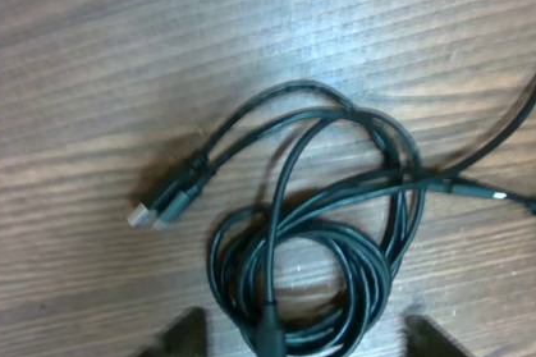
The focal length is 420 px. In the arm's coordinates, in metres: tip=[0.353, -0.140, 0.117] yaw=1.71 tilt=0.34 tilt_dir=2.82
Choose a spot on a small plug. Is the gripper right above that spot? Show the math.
Small plug: pixel (270, 342)
Going straight down, the gripper lands at: (276, 219)
Gap right in the picture ≈ -0.004 m
Gap up in the picture ≈ -0.059 m
Picture right, in the arm's axes = (cos(yaw), sin(yaw)) = (cos(1.71), sin(1.71)) = (-0.139, 0.990)
Picture up, in the arm's axes = (-sin(yaw), cos(yaw)) = (-0.990, -0.139)
Move = gap right * picture right + gap up * picture up = -0.004 * (-0.139, 0.990) + (-0.059) * (-0.990, -0.139) = (0.059, 0.004) m
New position = tip + move = (0.353, -0.140) + (0.059, 0.004) = (0.412, -0.136) m
Length of the move = sqrt(0.059^2 + 0.004^2) = 0.059 m
Lined up (within 0.02 m)? 0.059 >= 0.02, so no
